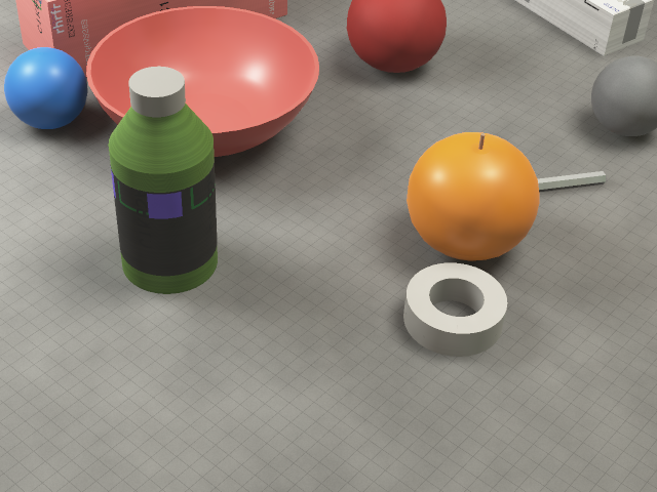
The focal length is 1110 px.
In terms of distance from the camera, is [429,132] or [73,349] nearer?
[73,349]

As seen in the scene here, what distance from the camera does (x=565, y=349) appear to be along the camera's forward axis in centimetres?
64.6

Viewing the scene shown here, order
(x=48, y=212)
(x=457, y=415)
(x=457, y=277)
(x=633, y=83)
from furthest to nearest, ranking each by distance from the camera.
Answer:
(x=633, y=83), (x=48, y=212), (x=457, y=277), (x=457, y=415)

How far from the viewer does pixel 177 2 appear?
2.758 feet

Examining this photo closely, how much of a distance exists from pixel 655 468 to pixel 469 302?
0.145 meters

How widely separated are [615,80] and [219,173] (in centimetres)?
28.1

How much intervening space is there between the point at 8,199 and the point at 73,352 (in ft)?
0.486

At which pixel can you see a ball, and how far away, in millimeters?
[45, 88], 744 millimeters

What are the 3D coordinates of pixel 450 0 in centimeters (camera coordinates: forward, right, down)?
(94.1, 10.3, -20.8)

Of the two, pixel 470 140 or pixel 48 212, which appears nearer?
pixel 470 140

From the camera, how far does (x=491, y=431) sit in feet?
1.965

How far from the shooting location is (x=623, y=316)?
66.8cm

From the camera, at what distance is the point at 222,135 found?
70.9 centimetres

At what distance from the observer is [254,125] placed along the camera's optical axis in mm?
712

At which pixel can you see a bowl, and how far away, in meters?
(216, 69), 0.827 meters

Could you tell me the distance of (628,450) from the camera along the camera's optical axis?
0.593 m

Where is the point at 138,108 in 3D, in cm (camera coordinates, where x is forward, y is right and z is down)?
(59.7, -10.3, -7.4)

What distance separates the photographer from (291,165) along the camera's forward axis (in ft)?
2.506

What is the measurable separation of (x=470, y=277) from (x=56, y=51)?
32.6cm
